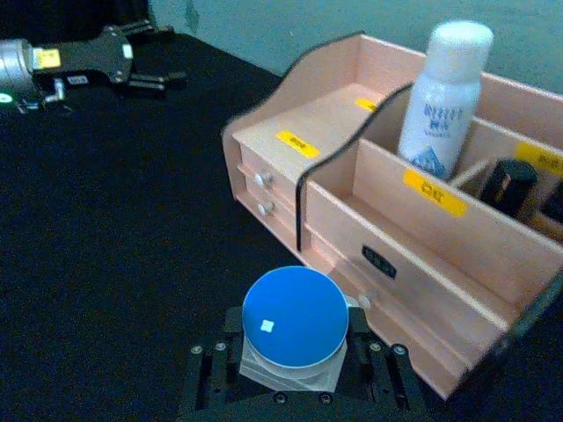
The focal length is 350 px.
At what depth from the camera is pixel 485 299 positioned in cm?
24.0

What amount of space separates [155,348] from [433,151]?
0.259m

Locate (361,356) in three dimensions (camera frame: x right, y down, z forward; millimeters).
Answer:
(33, 58, 137)

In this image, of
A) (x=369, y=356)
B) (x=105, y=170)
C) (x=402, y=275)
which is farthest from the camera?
(x=105, y=170)

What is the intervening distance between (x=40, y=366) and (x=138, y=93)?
267 millimetres

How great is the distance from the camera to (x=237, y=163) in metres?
0.360

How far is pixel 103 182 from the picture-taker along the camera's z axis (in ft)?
1.406

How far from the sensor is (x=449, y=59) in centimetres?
20.8

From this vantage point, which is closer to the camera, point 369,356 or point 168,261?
point 369,356

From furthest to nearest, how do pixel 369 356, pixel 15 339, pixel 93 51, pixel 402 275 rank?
pixel 93 51 → pixel 15 339 → pixel 402 275 → pixel 369 356

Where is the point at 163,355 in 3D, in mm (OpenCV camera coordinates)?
(-90, 113, 268)

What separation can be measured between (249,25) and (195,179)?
1.225ft

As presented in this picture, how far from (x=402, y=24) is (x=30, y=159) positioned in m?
0.517

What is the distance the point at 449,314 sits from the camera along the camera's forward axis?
0.669ft

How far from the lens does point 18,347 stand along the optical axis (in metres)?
0.278

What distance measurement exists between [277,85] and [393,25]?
19.1cm

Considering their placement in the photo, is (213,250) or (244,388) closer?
(244,388)

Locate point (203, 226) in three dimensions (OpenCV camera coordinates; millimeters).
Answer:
(-80, 16, 367)

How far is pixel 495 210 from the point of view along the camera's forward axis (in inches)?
8.52

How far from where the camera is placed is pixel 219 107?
0.553 metres

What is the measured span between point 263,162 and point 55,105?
0.222 metres

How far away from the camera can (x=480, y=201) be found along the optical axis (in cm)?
24.6

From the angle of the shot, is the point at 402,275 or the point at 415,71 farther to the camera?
the point at 415,71
